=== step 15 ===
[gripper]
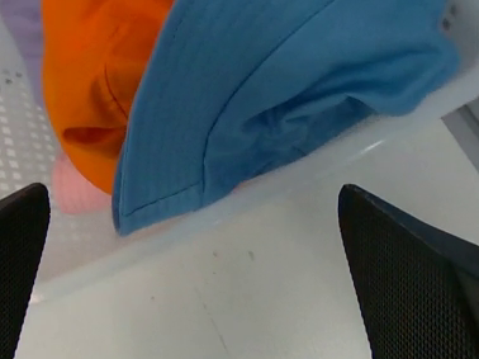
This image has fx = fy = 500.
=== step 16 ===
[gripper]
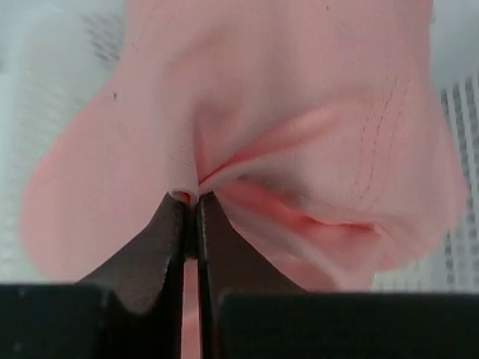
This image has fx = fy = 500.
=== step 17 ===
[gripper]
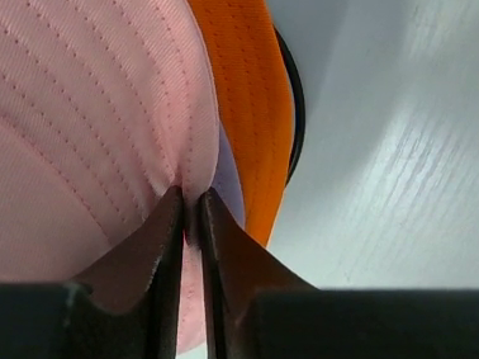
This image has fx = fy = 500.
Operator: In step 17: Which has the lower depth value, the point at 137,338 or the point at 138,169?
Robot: point at 137,338
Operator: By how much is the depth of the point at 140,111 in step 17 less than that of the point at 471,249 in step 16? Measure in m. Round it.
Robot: 0.25
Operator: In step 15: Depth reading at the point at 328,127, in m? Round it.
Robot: 0.29
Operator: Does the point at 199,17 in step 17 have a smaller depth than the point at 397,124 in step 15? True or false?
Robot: true
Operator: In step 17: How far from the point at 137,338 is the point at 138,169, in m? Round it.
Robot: 0.10
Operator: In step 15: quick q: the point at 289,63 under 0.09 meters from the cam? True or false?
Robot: false
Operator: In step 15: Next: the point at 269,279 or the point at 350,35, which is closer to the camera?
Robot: point at 350,35
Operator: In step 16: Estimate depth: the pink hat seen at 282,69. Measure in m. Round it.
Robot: 0.16
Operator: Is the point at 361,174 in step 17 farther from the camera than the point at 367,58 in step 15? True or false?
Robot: true
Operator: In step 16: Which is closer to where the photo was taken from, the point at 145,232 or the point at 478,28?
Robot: point at 145,232
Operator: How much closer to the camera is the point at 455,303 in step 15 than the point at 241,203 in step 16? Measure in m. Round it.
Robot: 0.06
